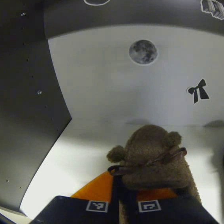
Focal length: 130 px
Query: the point at <68, 25> or the point at <177, 22> nearer to camera
Tell me briefly.
Result: The point at <177, 22>, I think.
Query: what is distance of the point at <75, 161> to the camera
A rough figure will do. Tell me briefly.
Result: Estimated at 19 cm.
Query: How far off is the point at <45, 38> from whoever took this picture? A rough figure will do. Tell me briefly.
Result: 16 cm.
Query: distance camera the point at <88, 148>
A rough figure will do. Tell me briefly.
Result: Roughly 21 cm.
Query: Which of the point at <31, 162> and the point at <79, 106> is at the front, depth-wise? Tell me briefly.
Result: The point at <31, 162> is closer.
